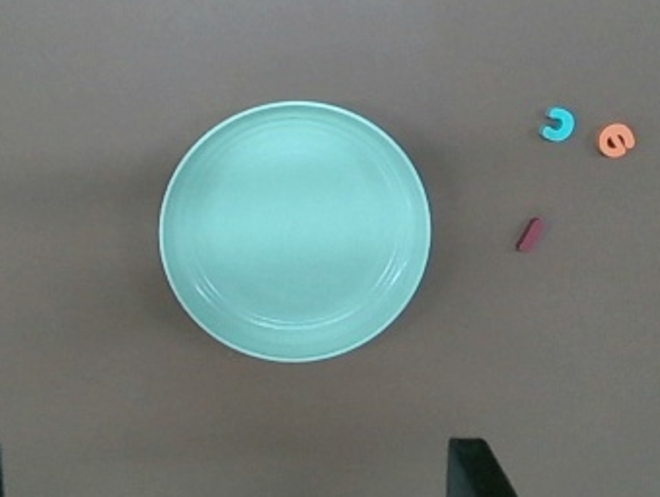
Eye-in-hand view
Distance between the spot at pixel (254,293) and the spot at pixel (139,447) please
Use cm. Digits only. 16.3
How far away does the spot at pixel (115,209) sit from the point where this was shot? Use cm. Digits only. 55.8
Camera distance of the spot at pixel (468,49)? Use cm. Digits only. 54.6
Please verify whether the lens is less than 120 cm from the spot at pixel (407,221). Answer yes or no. Yes.
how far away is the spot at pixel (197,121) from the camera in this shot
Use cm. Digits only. 54.3
